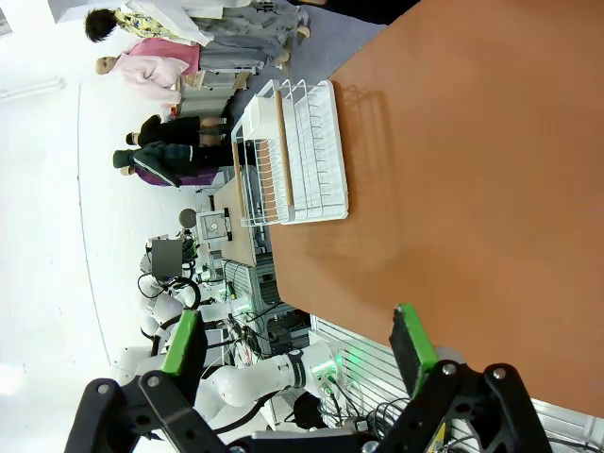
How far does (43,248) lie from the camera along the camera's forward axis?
4.171 metres

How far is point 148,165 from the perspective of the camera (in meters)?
3.576

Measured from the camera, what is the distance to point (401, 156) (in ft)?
1.835

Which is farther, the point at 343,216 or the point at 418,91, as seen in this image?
the point at 343,216

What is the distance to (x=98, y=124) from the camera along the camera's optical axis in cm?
462.5

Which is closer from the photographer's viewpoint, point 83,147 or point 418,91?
point 418,91

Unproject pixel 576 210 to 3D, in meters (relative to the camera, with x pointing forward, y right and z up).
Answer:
(0.287, 0.297, 0.026)

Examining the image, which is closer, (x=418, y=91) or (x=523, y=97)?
(x=523, y=97)

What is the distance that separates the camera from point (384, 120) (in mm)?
584

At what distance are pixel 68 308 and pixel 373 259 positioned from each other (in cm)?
528.7

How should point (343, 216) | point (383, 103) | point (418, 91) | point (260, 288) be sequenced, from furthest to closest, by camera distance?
point (260, 288) → point (343, 216) → point (383, 103) → point (418, 91)

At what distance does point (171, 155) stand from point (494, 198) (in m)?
3.925

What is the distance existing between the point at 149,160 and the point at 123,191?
1620 millimetres

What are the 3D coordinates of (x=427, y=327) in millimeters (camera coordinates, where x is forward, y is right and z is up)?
(546, 213, -160)

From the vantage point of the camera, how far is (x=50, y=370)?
399.5 cm

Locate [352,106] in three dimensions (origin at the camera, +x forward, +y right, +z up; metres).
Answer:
(0.670, 0.103, 0.265)

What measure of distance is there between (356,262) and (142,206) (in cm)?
497.5

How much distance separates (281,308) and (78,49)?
14.926 ft

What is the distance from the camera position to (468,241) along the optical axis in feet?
1.465

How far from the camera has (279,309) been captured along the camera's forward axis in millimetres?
2250

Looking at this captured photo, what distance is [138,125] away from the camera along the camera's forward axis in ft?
16.192

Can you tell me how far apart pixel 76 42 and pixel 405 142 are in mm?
5045

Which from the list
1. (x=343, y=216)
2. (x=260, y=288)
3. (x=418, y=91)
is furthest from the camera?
(x=260, y=288)
